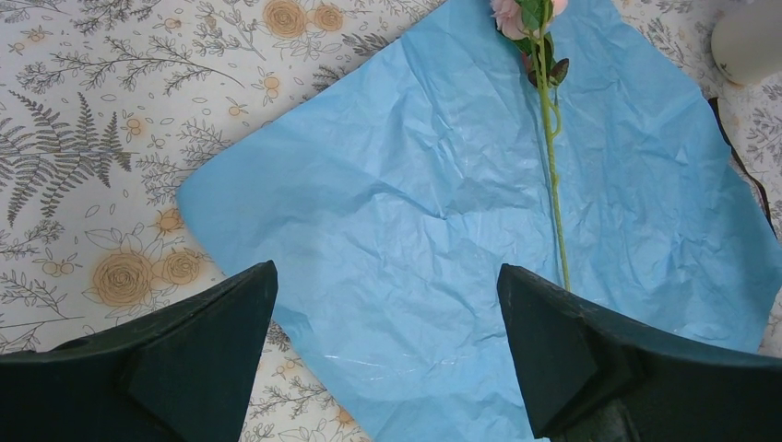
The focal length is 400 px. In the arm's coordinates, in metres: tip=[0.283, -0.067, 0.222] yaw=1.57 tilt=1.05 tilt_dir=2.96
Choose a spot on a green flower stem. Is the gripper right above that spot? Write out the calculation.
Green flower stem: pixel (541, 69)
Going straight down, the gripper lands at: (319, 281)
Error right in the image ~ 0.222 m
Error up in the image ~ 0.220 m
Image right, in the arm's axes = (cos(yaw), sin(yaw)) = (cos(1.57), sin(1.57)) = (0.001, 1.000)
Image up, in the arm's axes = (-sin(yaw), cos(yaw)) = (-1.000, 0.001)
Move = error right * image right + error up * image up = 0.222 * (0.001, 1.000) + 0.220 * (-1.000, 0.001) = (-0.220, 0.222) m
Goal = tip + move = (0.283, -0.067) + (-0.220, 0.222) = (0.063, 0.155) m
Length of the move = sqrt((-0.220)**2 + 0.222**2) = 0.313 m
Lined up (within 0.02 m)? 0.313 >= 0.02, so no
